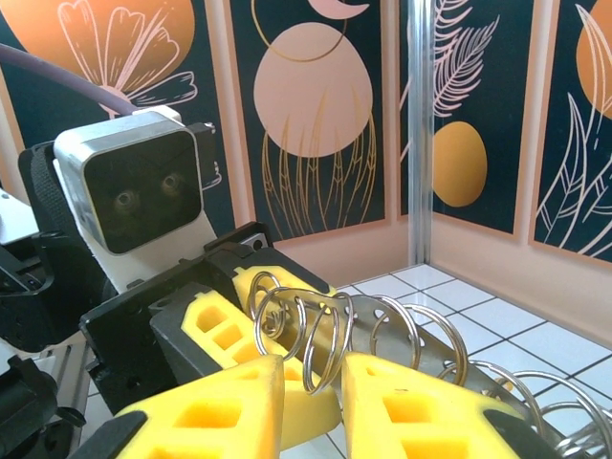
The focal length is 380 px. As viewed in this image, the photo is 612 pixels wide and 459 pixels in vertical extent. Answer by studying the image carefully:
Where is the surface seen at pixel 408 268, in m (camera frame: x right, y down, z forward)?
(0.237, 0.080, 0.868)

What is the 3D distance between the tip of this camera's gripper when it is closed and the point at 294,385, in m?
0.023

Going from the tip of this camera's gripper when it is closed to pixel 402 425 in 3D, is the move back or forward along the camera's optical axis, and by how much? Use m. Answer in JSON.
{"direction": "back", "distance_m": 0.033}

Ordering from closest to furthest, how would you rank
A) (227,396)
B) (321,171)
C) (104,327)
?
(227,396) → (104,327) → (321,171)

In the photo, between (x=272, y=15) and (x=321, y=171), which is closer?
(x=272, y=15)

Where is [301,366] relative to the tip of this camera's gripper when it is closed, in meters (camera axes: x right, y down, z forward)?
(-0.003, 0.007, 0.025)

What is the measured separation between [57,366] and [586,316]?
86.4 cm

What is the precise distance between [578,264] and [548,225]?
0.253 ft

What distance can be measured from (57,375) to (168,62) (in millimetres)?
537

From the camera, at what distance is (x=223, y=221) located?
0.732 m

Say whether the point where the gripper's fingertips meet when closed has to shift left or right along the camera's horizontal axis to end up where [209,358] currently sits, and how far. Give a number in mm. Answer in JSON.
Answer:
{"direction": "left", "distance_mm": 33}

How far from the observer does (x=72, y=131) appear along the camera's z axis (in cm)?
12.5

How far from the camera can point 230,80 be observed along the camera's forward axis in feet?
2.222

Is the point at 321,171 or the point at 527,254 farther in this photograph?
the point at 321,171

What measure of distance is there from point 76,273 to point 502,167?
703mm

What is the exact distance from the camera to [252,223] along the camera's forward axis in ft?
0.663

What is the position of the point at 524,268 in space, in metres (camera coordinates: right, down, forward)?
(0.405, 0.064, 0.694)

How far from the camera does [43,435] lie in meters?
0.457

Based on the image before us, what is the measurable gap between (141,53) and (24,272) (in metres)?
0.495

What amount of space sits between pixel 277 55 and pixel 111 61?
0.284m

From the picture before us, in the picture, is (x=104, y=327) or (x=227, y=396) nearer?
(x=227, y=396)

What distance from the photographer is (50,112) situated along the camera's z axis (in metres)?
0.587

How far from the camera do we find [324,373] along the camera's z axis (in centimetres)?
11.2

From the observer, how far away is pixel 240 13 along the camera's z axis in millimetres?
656

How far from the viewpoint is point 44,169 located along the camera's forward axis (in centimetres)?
19.7

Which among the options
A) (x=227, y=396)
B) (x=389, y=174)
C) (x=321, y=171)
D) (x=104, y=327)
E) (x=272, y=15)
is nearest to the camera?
(x=227, y=396)

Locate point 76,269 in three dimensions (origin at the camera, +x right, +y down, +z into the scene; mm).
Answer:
(-146, 23, 239)
